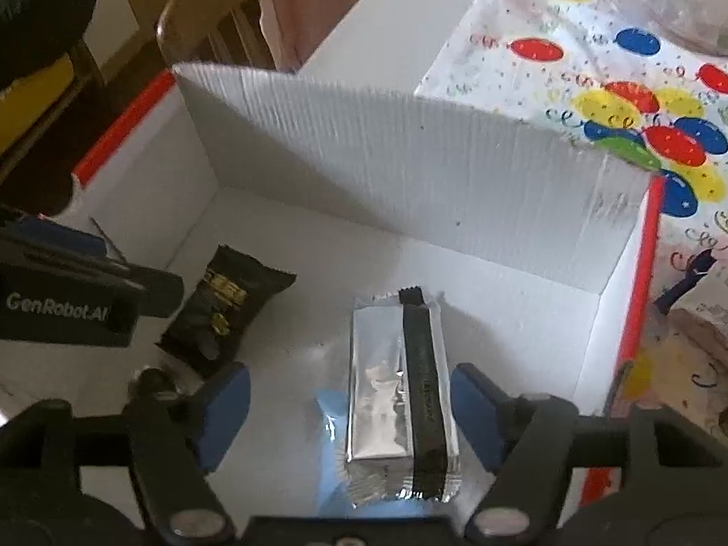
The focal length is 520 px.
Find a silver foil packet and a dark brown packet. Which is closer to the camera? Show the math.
Silver foil packet: pixel (403, 440), depth ≈ 20.4 cm
Dark brown packet: pixel (233, 290), depth ≈ 27.8 cm
Comparison: 20.4 < 27.8
Closer to the camera: silver foil packet
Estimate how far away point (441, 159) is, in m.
0.26
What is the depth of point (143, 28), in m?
1.97
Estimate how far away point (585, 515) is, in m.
0.06
